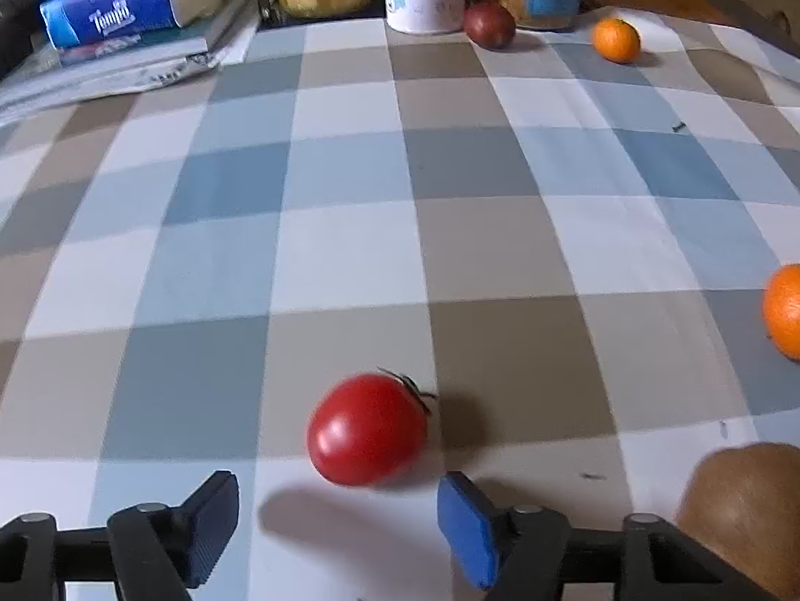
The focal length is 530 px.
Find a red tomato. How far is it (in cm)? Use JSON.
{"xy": [368, 429], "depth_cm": 15.4}
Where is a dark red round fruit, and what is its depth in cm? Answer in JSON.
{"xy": [491, 25], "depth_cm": 31.8}
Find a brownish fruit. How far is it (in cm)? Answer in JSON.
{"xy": [753, 503], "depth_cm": 10.9}
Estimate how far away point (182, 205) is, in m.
0.269
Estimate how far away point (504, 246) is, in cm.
22.5
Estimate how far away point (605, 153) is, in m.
0.258
